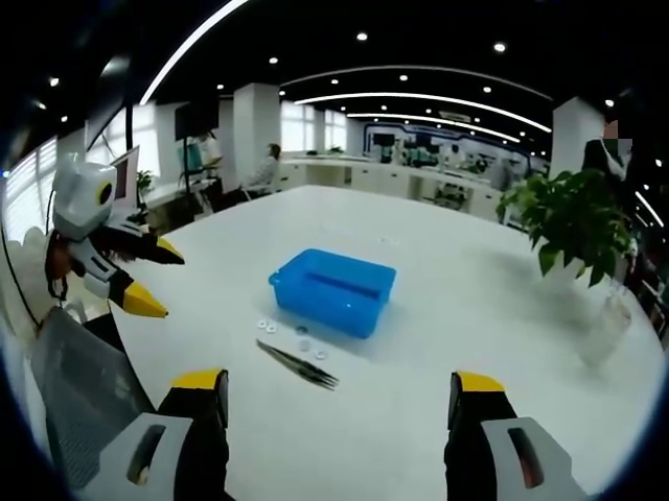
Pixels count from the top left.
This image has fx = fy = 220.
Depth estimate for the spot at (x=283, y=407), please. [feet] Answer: I'd estimate 0.7 ft.
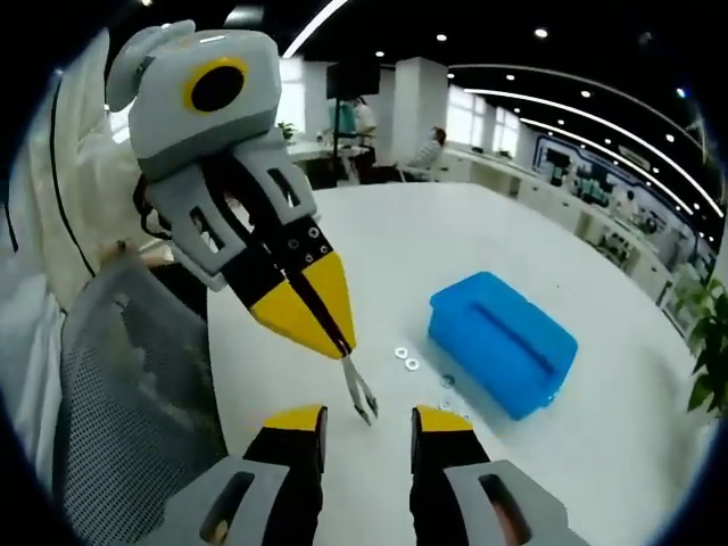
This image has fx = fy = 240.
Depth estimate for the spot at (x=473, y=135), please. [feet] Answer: I'd estimate 14.3 ft.
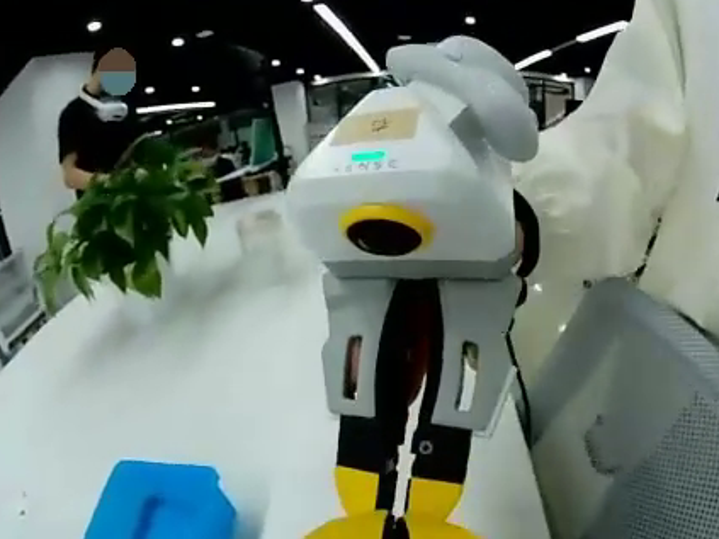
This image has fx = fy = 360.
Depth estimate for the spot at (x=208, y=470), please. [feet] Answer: I'd estimate 0.8 ft.
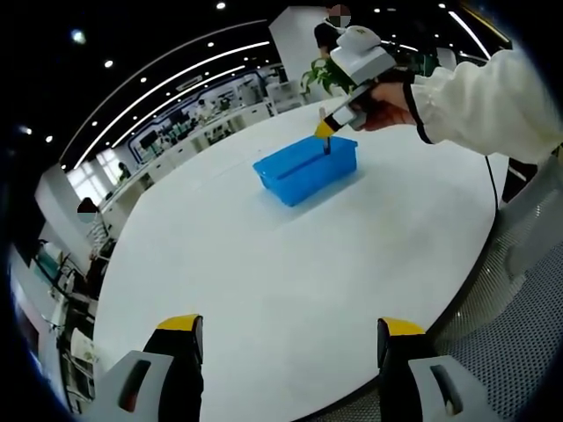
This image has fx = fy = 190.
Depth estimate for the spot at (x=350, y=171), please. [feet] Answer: I'd estimate 1.0 ft.
